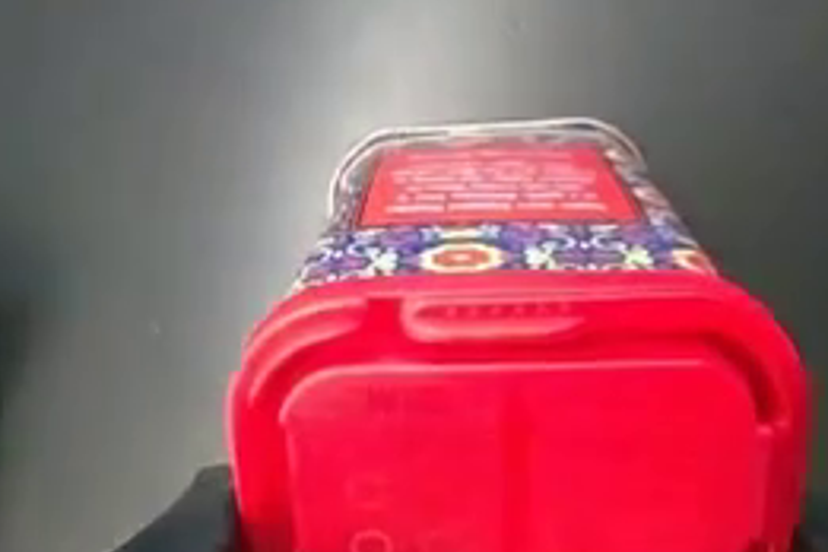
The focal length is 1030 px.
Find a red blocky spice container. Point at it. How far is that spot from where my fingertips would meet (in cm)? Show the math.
Where the fingertips would meet: at (496, 526), depth ≈ 11.0 cm
Red blocky spice container: at (525, 391), depth ≈ 8.3 cm
Ahead = object depth - fingertip depth = 8.3 - 11.0 = -2.7 cm
Right of the fingertips ≈ 0.0 cm
Down from the fingertips ≈ -1.5 cm
Distance = sqrt(ahead^2 + right^2 + down^2) = sqrt((-2.7)^2 + 0.0^2 + (-1.5)^2) = 3.1 cm
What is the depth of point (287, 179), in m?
0.344
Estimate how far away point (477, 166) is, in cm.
12.6
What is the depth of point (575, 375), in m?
0.082
